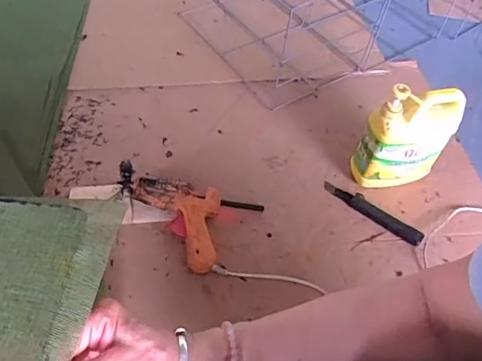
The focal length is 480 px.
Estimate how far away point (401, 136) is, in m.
0.826
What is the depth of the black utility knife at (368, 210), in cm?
89.0
